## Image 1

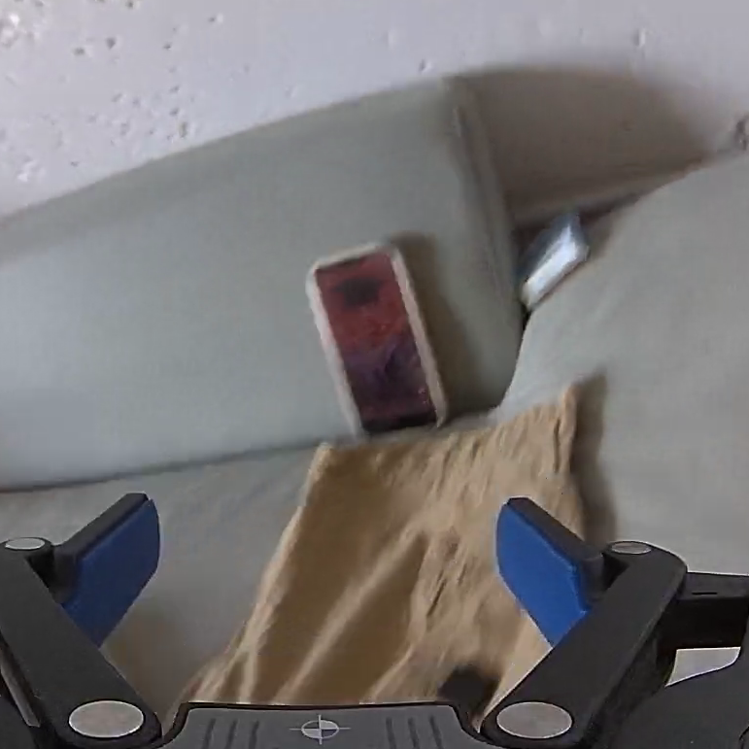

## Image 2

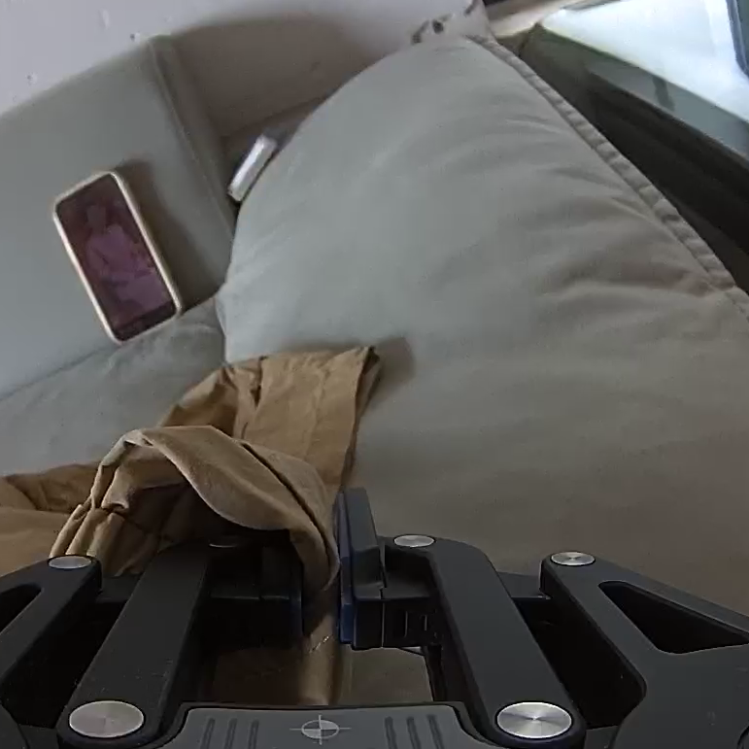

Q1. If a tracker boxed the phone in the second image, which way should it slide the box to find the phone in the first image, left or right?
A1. right

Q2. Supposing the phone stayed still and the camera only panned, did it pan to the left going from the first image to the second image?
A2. no

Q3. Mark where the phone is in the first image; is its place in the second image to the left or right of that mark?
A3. left

